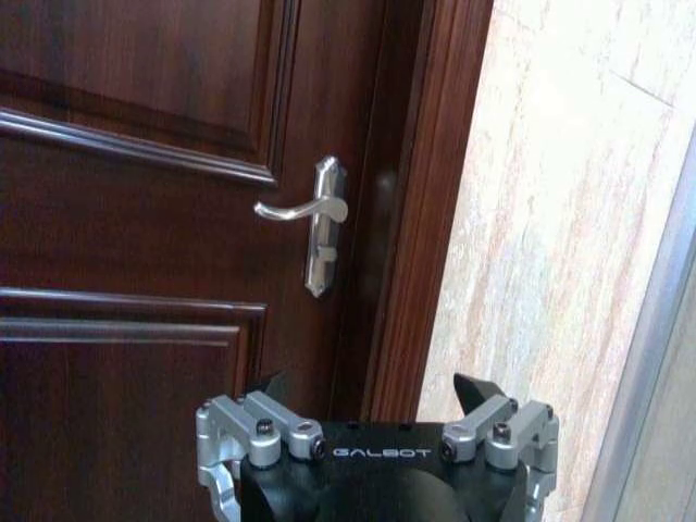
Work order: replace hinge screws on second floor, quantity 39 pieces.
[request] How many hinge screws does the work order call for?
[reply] The work order calls for 39 pieces.
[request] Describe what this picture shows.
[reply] A robotic gripper is in front of a dark reddish-brown panelled door with a silver handle, next to a pale, streaked wall.
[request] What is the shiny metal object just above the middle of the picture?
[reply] It is a door handle on a long backplate.
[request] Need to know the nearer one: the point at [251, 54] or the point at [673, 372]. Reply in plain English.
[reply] The point at [251, 54], by the look of it.
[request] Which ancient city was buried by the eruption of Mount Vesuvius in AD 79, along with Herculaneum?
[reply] Pompeii was buried by that eruption.
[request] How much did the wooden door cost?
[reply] Can't tell from the photo.
